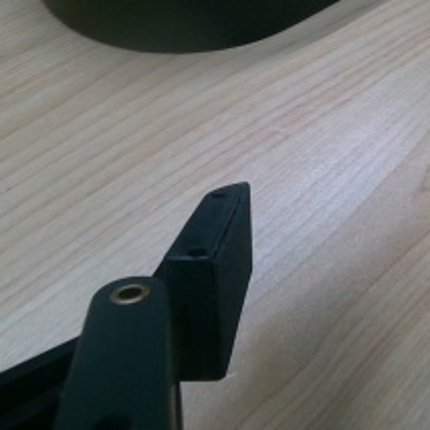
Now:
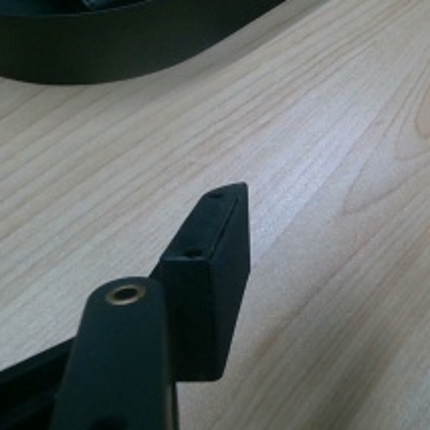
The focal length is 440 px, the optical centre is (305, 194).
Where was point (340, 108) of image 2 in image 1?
[418, 91]
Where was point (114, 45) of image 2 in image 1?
[208, 16]
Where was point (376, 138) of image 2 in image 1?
out of view
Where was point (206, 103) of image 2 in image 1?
[289, 78]
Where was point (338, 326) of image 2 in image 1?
[417, 293]
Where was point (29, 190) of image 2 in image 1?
[124, 145]
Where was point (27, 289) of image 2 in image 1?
[124, 234]
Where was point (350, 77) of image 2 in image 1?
[428, 63]
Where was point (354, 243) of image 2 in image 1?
out of view
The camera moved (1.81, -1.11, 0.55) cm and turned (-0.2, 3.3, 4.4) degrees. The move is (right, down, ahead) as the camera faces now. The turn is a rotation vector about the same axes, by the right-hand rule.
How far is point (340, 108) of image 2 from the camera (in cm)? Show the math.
In image 1: (418, 91)
Lens distortion: small
Corrected for the turn = (418, 91) rotated by (0.2, -3.3, -4.4) degrees = (383, 83)
Shift in x = 383 − 340 = 43 px
Pixels from centre = 383 − 305 = 78 px
Depth = (focal length × move right − pixels from centre × move ahead) / shift = (440 × 1.81 − 78 × 0.55) / 43 = (796.4 − 42.9) / 43 = 753.5 / 43 = 17.5 cm
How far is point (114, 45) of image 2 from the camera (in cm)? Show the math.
In image 1: (208, 16)
Lens distortion: small
Corrected for the turn = (208, 16) rotated by (0.2, -3.3, -4.4) degrees = (167, 21)
Shift in x = 167 − 114 = 53 px
Pixels from centre = 167 − 305 = -138 px
Depth = (focal length × move right − pixels from centre × move ahead) / shift = (440 × 1.81 − (-138) × 0.55) / 53 = (796.4 − (-75.9)) / 53 = 872.3 / 53 = 16.5 cm
